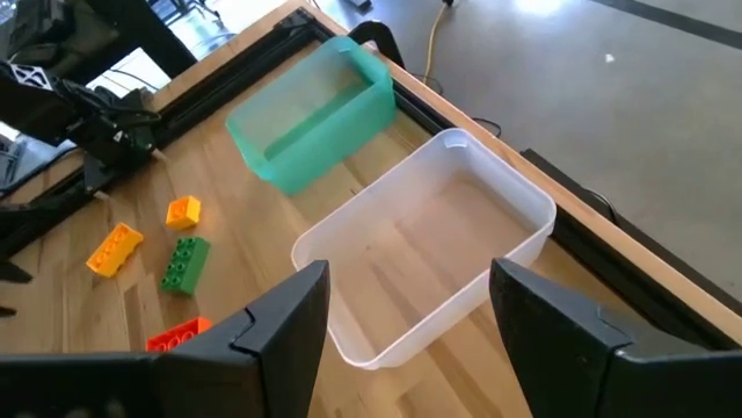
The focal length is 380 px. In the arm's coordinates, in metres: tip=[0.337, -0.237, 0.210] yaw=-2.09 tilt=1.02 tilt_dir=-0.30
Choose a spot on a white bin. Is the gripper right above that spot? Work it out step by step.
White bin: pixel (452, 213)
Spot straight below the gripper: (489, 399)
Offset right in the image ~ -0.008 m
Offset up in the image ~ 0.160 m
Image right, in the arm's axes = (cos(yaw), sin(yaw)) = (cos(-2.09), sin(-2.09)) = (-0.496, -0.868)
Image up, in the arm's axes = (-sin(yaw), cos(yaw)) = (0.868, -0.496)
Move = offset right * image right + offset up * image up = -0.008 * (-0.496, -0.868) + 0.160 * (0.868, -0.496) = (0.143, -0.072) m
Goal = tip + move = (0.337, -0.237) + (0.143, -0.072) = (0.480, -0.309) m
Length of the move = sqrt(0.143**2 + (-0.072)**2) = 0.160 m
Lined up (within 0.02 m)? 0.160 >= 0.02, so no
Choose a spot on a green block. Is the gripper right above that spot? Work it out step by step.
Green block: pixel (191, 249)
Spot straight below the gripper: (489, 399)
Offset right in the image ~ -0.301 m
Offset up in the image ~ 0.164 m
Image right, in the arm's axes = (cos(yaw), sin(yaw)) = (cos(-2.09), sin(-2.09)) = (-0.496, -0.868)
Image up, in the arm's axes = (-sin(yaw), cos(yaw)) = (0.868, -0.496)
Move = offset right * image right + offset up * image up = -0.301 * (-0.496, -0.868) + 0.164 * (0.868, -0.496) = (0.292, 0.180) m
Goal = tip + move = (0.337, -0.237) + (0.292, 0.180) = (0.629, -0.057) m
Length of the move = sqrt(0.292**2 + 0.180**2) = 0.343 m
Lined up (within 0.02 m)? 0.343 >= 0.02, so no
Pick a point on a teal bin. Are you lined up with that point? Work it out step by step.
Teal bin: pixel (297, 105)
Spot straight below the gripper: (489, 399)
Offset right in the image ~ -0.187 m
Offset up in the image ~ 0.357 m
Image right, in the arm's axes = (cos(yaw), sin(yaw)) = (cos(-2.09), sin(-2.09)) = (-0.496, -0.868)
Image up, in the arm's axes = (-sin(yaw), cos(yaw)) = (0.868, -0.496)
Move = offset right * image right + offset up * image up = -0.187 * (-0.496, -0.868) + 0.357 * (0.868, -0.496) = (0.403, -0.015) m
Goal = tip + move = (0.337, -0.237) + (0.403, -0.015) = (0.740, -0.252) m
Length of the move = sqrt(0.403**2 + (-0.015)**2) = 0.403 m
Lined up (within 0.02 m)? 0.403 >= 0.02, so no
